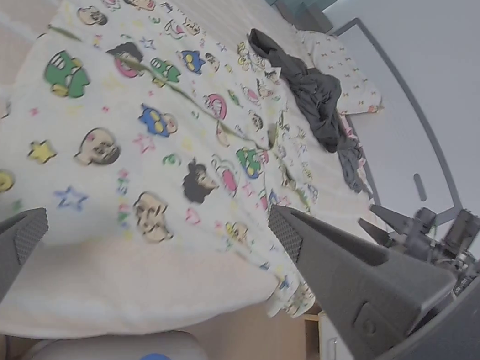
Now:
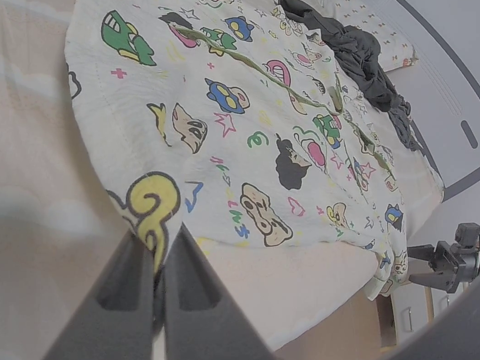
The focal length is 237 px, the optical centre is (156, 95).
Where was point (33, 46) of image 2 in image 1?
[9, 63]
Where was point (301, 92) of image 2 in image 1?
[233, 126]
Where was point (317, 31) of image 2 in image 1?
[277, 70]
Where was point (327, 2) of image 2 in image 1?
[308, 39]
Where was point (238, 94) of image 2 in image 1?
[168, 120]
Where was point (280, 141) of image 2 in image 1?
[194, 164]
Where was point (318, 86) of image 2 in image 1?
[256, 121]
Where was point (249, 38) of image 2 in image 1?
[198, 71]
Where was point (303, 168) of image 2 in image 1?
[208, 189]
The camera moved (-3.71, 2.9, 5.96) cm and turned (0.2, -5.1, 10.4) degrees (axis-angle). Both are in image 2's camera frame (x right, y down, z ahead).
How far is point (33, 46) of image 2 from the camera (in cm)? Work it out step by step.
In image 1: (9, 63)
Lens distortion: too large to triangulate
Depth ≈ 15.8 cm
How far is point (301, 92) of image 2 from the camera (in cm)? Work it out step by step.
In image 1: (233, 126)
Lens distortion: too large to triangulate
Depth ≈ 30.2 cm
